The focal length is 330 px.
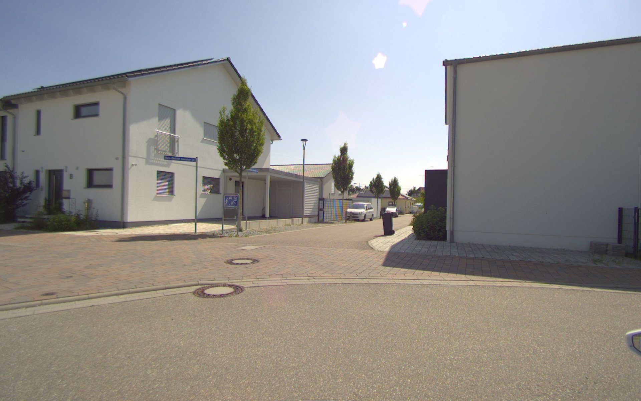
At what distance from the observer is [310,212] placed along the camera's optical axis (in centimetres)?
2484

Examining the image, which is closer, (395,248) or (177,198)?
(395,248)

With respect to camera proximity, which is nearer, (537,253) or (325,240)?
(537,253)

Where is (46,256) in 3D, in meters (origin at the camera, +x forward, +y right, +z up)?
(7.17, -6.03, -1.11)

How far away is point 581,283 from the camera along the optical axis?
5976mm

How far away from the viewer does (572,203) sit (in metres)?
10.2

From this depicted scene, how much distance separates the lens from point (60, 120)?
51.5 ft

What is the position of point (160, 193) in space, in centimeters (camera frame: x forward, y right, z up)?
(1562, -773, 44)

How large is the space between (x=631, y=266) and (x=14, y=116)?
25.4m

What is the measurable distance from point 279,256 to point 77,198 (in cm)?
1275

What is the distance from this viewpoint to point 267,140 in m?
24.5

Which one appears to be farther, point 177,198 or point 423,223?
point 177,198

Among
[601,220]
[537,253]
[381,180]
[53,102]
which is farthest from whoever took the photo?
[381,180]

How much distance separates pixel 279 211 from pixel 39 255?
17.2 m

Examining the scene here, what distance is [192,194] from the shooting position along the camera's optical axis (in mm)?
17598

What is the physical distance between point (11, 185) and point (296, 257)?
1678 centimetres

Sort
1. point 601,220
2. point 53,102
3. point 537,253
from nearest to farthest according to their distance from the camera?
point 537,253 → point 601,220 → point 53,102

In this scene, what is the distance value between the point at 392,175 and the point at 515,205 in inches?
1777

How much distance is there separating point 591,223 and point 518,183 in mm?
2271

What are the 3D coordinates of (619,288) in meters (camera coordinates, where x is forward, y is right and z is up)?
(5.72, 5.15, -1.43)

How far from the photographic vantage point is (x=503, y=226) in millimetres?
10812

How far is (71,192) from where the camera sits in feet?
50.4

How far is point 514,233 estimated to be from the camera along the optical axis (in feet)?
35.2
